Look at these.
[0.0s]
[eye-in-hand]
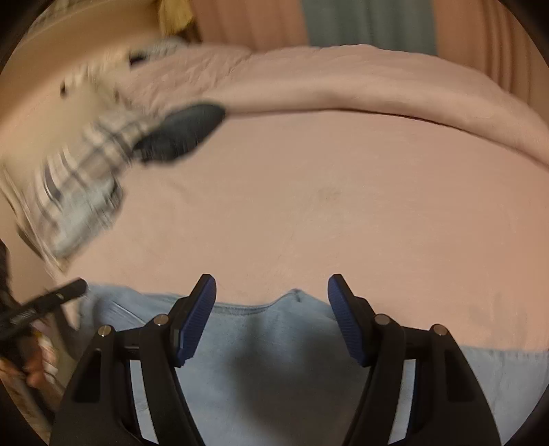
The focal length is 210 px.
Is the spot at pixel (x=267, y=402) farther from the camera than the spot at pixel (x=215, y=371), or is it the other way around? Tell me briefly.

The spot at pixel (x=215, y=371), by depth.

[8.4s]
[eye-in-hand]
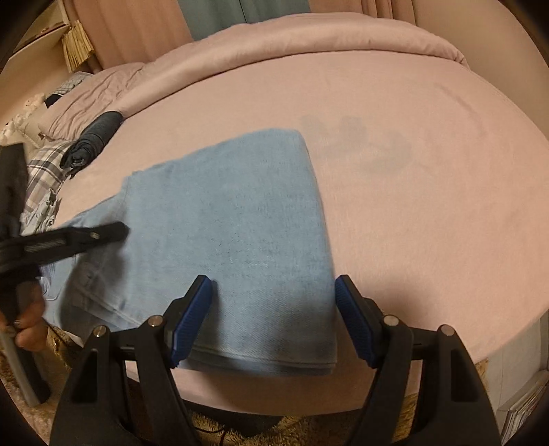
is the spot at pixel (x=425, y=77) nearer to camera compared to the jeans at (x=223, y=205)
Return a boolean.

False

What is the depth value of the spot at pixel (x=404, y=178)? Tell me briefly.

0.148 m or so.

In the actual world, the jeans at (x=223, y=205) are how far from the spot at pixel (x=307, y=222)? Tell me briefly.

Straight line: 0.063 m.

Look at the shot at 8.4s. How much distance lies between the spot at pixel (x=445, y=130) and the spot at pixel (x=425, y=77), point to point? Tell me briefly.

Roughly 0.213 m in a straight line.

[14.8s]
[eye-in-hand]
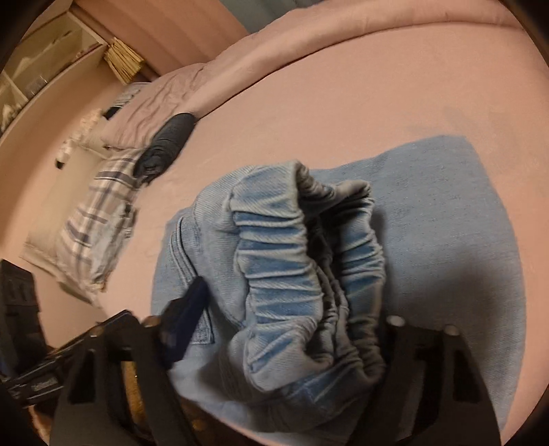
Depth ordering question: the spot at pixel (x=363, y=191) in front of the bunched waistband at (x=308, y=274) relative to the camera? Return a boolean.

False

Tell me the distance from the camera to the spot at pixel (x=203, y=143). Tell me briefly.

0.447 m or so.

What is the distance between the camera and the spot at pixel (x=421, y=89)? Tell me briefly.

Around 0.155 m.

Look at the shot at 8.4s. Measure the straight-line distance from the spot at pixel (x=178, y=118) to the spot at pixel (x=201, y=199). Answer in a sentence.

It comes to 0.288 m.

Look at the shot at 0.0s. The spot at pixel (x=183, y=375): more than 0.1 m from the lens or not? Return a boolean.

True

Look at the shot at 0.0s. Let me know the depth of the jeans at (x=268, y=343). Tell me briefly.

Estimated at 0.163 m.

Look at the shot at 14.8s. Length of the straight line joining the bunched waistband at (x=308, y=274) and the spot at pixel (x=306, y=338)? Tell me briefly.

Looks like 0.022 m.

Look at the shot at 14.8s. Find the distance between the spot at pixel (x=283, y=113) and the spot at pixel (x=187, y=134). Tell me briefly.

Close to 0.423 m.

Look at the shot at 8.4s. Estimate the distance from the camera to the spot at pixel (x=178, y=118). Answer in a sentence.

I'd say 0.340 m.

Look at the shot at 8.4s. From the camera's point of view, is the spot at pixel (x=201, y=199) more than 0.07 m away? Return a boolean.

True

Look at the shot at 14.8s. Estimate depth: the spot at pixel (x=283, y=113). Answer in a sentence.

It's 0.287 m away.

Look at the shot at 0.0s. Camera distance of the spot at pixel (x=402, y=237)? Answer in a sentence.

It's roughly 0.204 m from the lens.

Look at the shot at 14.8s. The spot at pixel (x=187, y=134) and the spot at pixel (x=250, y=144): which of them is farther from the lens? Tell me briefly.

Farther: the spot at pixel (x=187, y=134)

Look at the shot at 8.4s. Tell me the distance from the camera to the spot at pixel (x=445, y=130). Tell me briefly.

Around 0.166 m.

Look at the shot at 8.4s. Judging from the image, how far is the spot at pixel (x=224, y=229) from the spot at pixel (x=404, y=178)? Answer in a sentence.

I'd say 0.147 m.

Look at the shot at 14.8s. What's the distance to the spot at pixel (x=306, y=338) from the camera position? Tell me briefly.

About 0.060 m from the camera.

